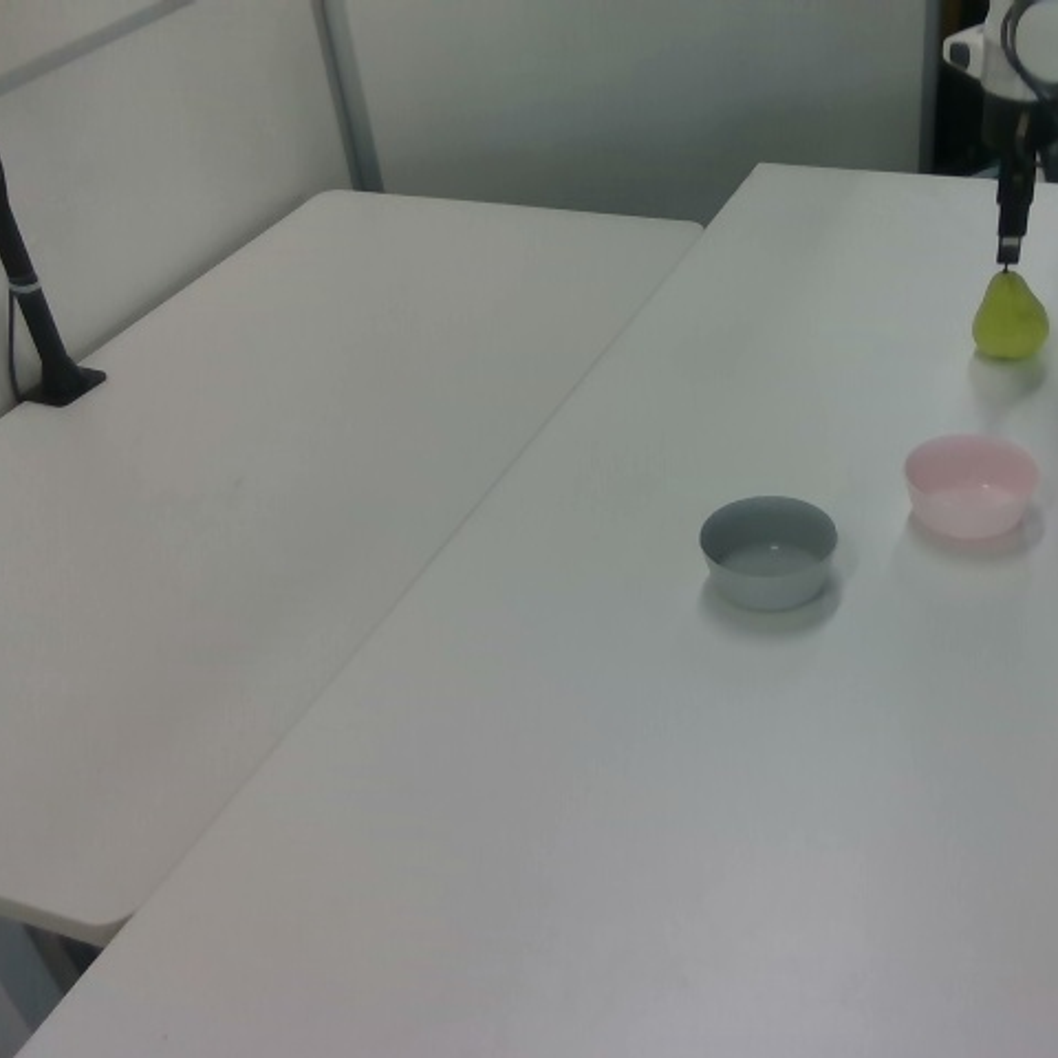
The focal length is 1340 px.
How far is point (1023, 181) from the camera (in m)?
1.257
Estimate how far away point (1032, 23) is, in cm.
107.4
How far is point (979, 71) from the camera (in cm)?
124.8
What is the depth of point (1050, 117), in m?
1.249
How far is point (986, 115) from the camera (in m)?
1.269
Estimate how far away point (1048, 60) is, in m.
1.080
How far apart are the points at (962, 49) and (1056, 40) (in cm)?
20.7
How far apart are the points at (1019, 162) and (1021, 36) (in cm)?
19.9
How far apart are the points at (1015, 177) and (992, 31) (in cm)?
13.5
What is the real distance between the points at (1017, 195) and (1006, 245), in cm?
6.4
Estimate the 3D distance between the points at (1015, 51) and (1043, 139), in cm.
17.3
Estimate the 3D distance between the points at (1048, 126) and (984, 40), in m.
0.101
